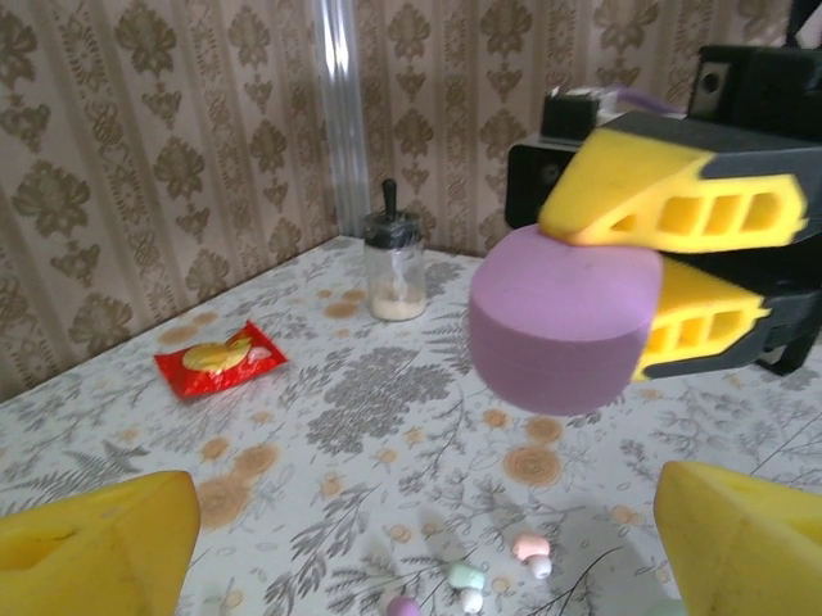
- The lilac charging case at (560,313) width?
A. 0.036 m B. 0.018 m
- A
